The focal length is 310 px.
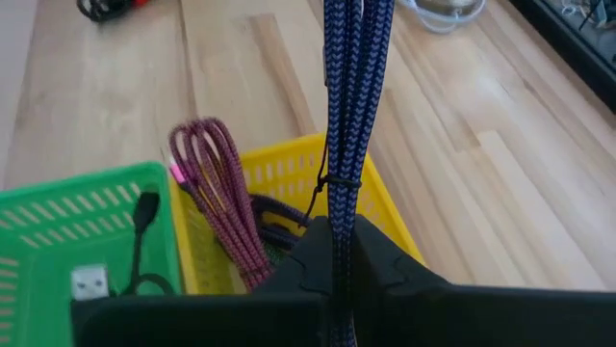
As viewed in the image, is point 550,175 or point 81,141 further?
point 550,175

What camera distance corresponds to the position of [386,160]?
0.255 metres

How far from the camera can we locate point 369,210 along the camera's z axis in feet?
0.616

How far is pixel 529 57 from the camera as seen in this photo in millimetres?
333

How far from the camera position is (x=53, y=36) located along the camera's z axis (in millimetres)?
291

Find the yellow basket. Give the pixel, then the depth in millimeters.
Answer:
(290, 168), 200 millimeters

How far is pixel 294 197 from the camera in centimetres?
22.2

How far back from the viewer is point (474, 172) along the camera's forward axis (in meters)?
0.257

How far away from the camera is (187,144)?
0.160 meters

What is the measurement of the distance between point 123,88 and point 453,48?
327mm

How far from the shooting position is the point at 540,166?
26.5cm

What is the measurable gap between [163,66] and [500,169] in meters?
0.309

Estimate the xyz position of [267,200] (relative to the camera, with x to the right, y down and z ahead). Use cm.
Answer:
(-2.4, 1.6, 19.7)

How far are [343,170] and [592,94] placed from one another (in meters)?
0.363

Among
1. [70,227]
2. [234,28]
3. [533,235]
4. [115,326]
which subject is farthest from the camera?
[234,28]

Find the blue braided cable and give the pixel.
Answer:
[351, 96]

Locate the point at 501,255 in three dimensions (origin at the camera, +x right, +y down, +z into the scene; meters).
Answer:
(0.142, 0.058, 0.224)

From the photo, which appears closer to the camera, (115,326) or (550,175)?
(115,326)

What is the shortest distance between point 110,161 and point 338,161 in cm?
21.0
